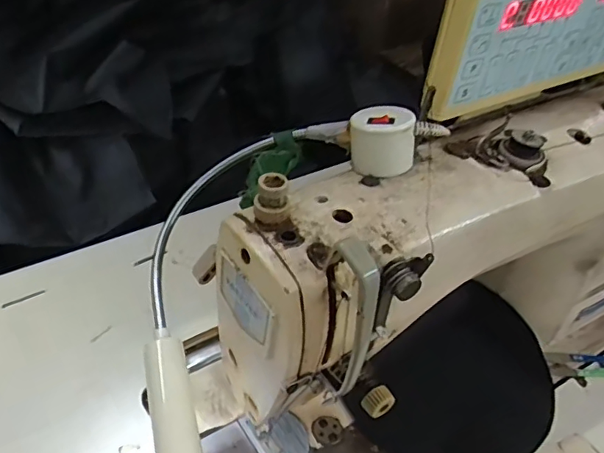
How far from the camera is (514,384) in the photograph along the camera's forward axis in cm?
49.5

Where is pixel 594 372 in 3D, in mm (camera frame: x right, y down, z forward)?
(267, 134, 508)

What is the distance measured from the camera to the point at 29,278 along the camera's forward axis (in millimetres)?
546

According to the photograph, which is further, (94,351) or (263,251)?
(94,351)

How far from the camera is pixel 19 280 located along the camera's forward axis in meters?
0.543

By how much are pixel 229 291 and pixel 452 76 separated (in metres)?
0.196

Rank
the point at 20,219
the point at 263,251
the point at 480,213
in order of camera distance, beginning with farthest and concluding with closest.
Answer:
1. the point at 20,219
2. the point at 480,213
3. the point at 263,251

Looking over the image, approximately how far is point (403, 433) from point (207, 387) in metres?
0.216

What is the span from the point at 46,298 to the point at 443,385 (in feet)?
1.318

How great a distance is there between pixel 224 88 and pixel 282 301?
0.780 metres

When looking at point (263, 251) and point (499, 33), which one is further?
point (499, 33)

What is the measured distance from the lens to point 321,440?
17.32 inches

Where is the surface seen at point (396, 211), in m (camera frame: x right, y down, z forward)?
(0.053, -0.008, 0.312)

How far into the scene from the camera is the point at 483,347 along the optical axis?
51.0 cm

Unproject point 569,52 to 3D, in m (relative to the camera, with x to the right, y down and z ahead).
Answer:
(0.194, -0.126, 0.420)

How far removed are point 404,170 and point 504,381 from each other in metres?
0.265

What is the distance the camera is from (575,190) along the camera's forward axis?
34.8 centimetres

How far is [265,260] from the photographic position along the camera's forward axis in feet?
0.890

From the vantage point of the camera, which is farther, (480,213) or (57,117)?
(57,117)

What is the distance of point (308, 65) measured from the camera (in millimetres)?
1062

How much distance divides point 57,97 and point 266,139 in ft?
1.416

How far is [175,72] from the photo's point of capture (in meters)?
0.860

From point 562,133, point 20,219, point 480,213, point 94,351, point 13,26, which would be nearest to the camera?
point 480,213
